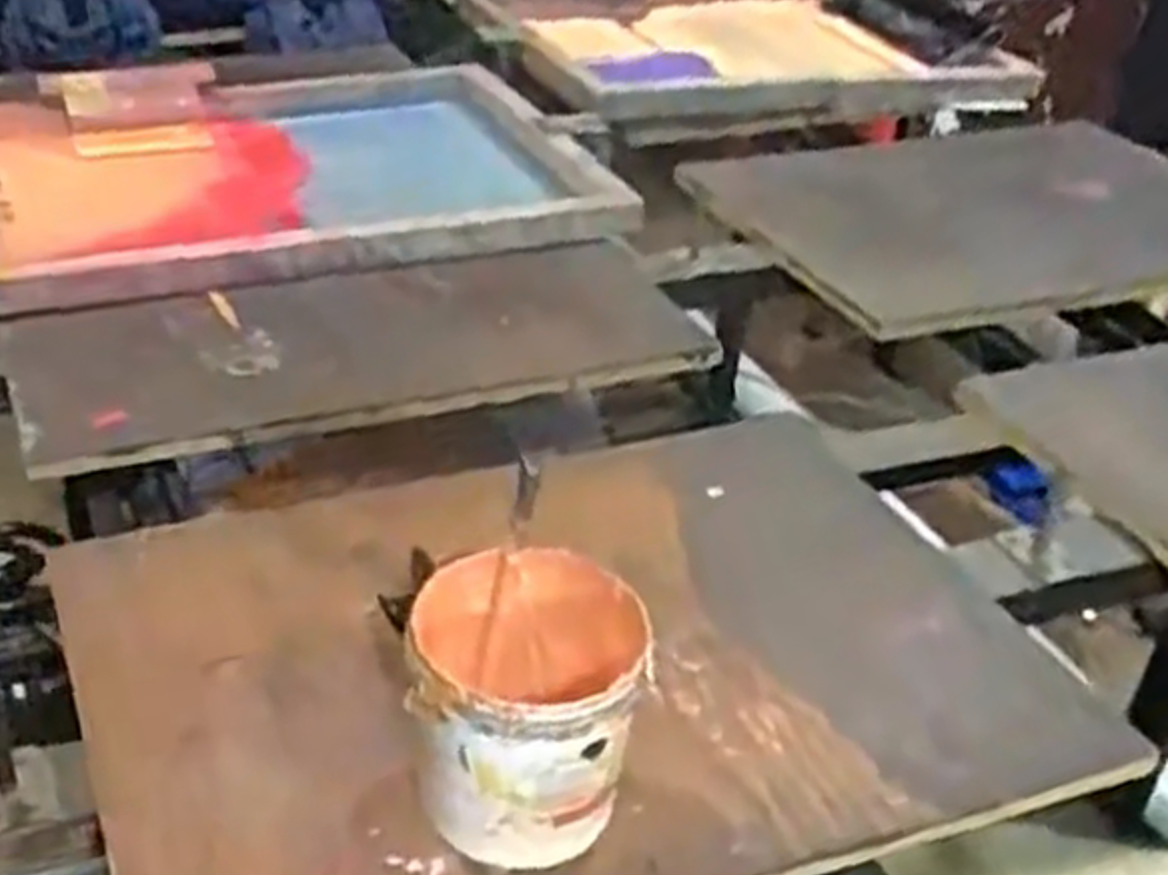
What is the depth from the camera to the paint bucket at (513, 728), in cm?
73.0
